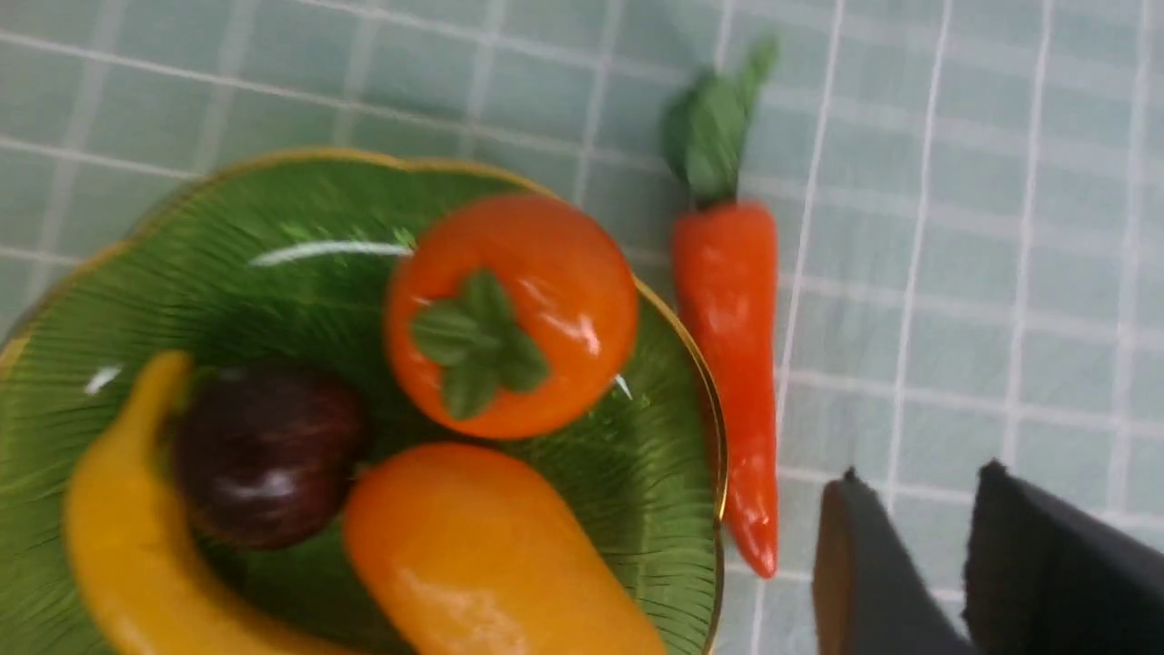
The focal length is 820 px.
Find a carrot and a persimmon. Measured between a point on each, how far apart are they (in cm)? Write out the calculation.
Carrot: at (725, 235), depth: about 31.1 cm
Persimmon: at (511, 317), depth: about 24.8 cm
Difference in the image plane: about 8.1 cm
Depth difference = 31.1 - 24.8 = 6.3 cm
Total distance = sqrt(difference in the image plane^2 + depth difference^2) = sqrt(8.1^2 + 6.3^2) = 10.3 cm
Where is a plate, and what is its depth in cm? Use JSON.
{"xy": [244, 278], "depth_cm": 30.6}
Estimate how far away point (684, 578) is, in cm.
30.1
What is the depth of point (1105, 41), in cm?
38.4
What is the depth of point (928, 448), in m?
0.346
